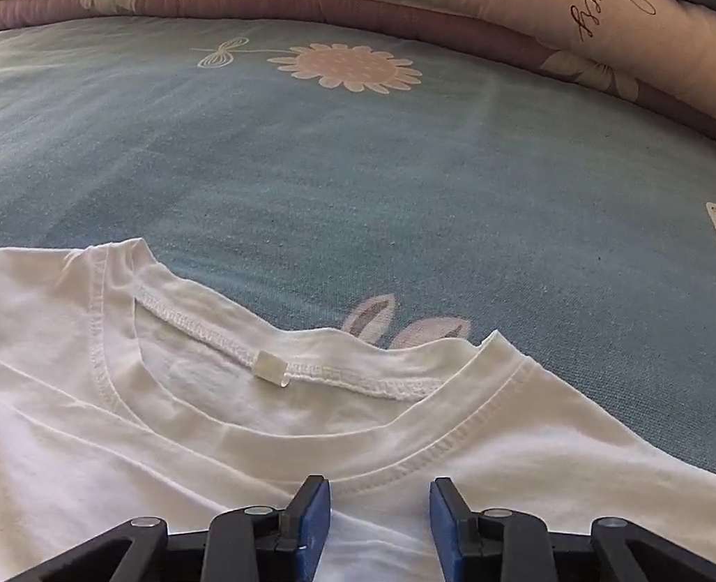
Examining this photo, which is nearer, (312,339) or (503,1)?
(312,339)

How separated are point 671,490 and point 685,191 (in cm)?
31.3

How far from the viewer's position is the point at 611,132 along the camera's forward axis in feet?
1.441

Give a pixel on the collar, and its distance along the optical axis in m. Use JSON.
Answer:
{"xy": [289, 379], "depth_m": 0.190}

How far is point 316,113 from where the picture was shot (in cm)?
38.5

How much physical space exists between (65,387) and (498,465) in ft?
0.541

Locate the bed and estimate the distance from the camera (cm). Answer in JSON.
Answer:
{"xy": [401, 170], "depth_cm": 32.3}

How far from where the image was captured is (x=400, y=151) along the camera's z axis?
1.135 feet

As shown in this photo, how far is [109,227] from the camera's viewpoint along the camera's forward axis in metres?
0.261

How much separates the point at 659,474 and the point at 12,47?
35.56 inches

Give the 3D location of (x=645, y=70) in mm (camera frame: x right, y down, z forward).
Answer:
(319, -265, 493)

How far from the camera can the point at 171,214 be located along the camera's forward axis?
272 millimetres

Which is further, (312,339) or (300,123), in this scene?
(300,123)

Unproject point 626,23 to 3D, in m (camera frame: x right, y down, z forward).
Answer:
(0.284, -0.306, 0.462)

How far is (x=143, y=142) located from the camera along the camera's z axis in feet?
1.094

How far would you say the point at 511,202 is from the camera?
305mm

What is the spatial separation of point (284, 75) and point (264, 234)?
25.4 centimetres

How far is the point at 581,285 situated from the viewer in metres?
0.251

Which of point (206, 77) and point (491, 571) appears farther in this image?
point (206, 77)
